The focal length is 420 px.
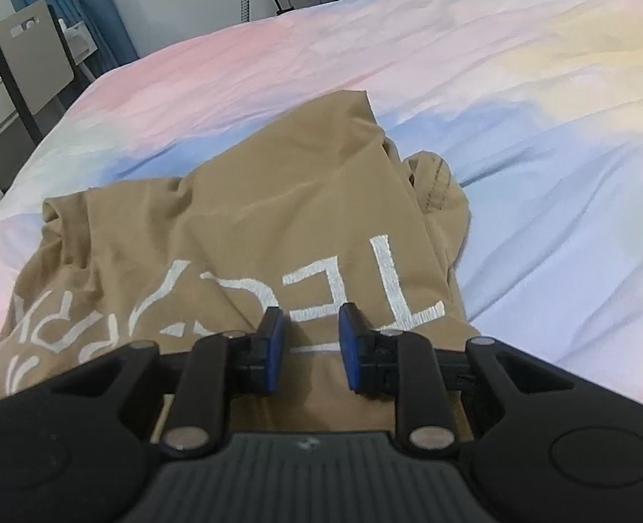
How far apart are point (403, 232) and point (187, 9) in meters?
1.803

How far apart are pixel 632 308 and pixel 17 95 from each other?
1.501 meters

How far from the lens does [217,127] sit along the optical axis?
1.247 feet

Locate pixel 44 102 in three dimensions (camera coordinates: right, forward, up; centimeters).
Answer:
(-94.9, 112.7, 52.1)

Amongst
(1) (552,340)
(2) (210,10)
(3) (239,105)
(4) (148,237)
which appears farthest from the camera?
(2) (210,10)

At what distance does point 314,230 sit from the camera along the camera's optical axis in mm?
183

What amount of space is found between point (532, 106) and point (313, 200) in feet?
0.675

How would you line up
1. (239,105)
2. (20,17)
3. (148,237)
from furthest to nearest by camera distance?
1. (20,17)
2. (239,105)
3. (148,237)

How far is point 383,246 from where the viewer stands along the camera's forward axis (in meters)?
0.172

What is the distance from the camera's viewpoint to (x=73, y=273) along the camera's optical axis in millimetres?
245

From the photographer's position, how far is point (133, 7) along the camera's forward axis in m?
1.496

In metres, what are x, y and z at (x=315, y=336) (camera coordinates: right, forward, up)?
(-0.002, 0.156, -0.028)

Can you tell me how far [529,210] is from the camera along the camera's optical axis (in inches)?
8.66

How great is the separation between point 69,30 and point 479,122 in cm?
177.2

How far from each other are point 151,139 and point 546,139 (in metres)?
0.382

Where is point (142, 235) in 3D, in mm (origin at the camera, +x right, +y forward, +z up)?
(-111, 242, 14)

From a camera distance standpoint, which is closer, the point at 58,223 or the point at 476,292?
the point at 476,292

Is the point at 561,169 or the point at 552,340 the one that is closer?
the point at 552,340

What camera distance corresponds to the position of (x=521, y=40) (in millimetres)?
336

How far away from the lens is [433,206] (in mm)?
214

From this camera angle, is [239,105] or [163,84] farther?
[163,84]

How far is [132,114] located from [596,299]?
530 mm

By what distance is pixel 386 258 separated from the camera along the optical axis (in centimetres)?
16.8
